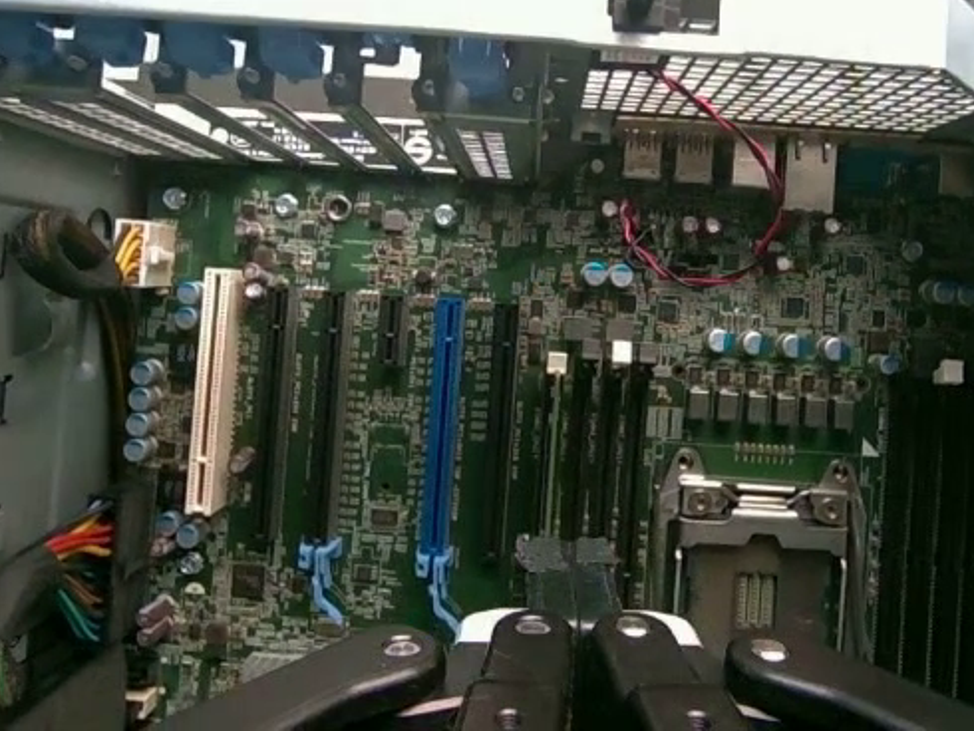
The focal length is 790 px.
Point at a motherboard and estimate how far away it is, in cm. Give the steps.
Location: (416, 392)
Opposite edges: (133, 441), (886, 418)
Size in the image = √((886 − 133)² + (441 − 418)²) = 753 px
Real size ≈ 27.1 cm
Distance = focal length × real size ÷ size in the image = 790 × 27.1 ÷ 753 = 28.4 cm
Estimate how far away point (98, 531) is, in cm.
25.5
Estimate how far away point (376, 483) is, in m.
0.28
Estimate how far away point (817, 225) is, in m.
0.28
